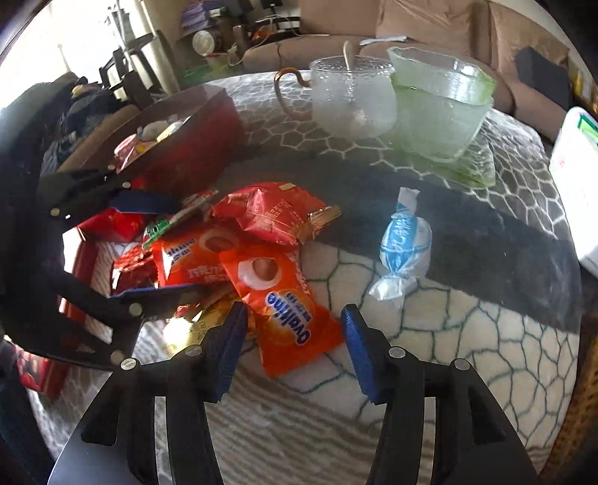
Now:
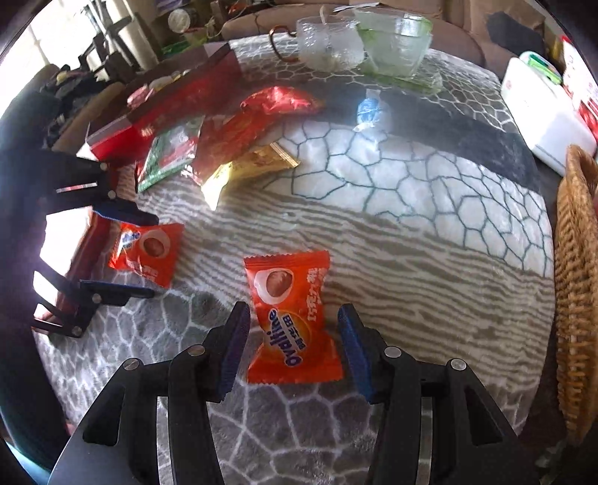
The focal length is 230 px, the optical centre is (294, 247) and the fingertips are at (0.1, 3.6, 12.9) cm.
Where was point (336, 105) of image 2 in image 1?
[355, 212]
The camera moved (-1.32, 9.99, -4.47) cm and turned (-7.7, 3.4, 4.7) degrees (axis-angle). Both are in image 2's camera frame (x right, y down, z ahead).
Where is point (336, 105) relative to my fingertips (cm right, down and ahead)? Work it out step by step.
Same point in image 1: (355, 212)
Lens distortion: too large to triangulate
Depth ≈ 21.1 cm
Right of the camera ≈ 4.6 cm
Down from the camera ≈ -15.3 cm
From the fingertips = (right, down, depth) − fingertips = (4.6, -15.3, 21.1) − (0.1, 3.6, 12.9) = (4.5, -18.9, 8.2) cm
Between the fingers? no
